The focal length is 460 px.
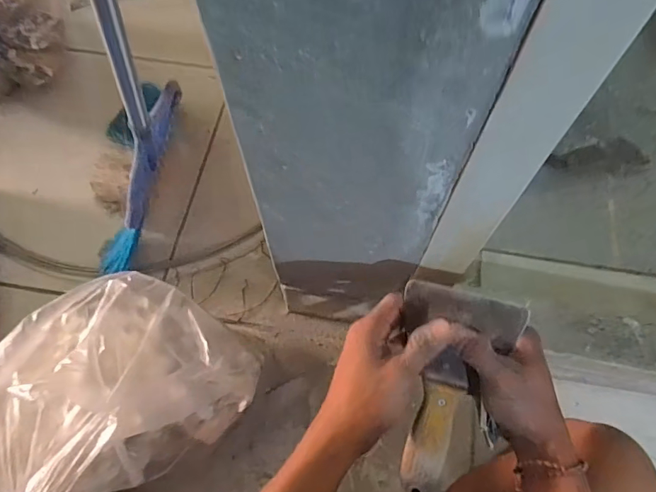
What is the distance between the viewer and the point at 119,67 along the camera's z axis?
1.372 ft

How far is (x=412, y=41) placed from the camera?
0.191m

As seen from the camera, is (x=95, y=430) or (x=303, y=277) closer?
(x=95, y=430)

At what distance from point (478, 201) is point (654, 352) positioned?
1.265 feet

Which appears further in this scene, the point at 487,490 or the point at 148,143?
the point at 148,143

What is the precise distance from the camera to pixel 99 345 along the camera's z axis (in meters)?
0.397

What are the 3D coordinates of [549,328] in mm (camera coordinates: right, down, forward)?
(254, 95, 522)

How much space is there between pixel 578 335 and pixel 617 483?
16.7cm

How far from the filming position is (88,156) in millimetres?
702

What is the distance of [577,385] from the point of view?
0.541 metres

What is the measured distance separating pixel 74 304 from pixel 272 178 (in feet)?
0.952

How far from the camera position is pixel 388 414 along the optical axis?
0.322 metres

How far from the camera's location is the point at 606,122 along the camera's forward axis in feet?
1.986

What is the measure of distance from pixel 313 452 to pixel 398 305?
0.415 feet

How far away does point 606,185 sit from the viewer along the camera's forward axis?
0.660m

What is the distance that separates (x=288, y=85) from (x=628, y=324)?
1.622 feet

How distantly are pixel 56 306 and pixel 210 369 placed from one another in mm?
180

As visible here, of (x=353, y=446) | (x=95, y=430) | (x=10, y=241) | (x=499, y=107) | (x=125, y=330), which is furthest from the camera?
(x=10, y=241)

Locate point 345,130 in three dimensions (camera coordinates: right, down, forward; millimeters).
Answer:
(10, -63, 253)

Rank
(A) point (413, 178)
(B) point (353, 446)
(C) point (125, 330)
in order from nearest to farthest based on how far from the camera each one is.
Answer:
(A) point (413, 178) → (B) point (353, 446) → (C) point (125, 330)

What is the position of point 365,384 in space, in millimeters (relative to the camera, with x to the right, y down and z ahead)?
(27, 97, 326)

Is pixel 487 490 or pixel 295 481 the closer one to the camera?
pixel 295 481

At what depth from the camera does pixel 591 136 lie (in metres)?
0.604
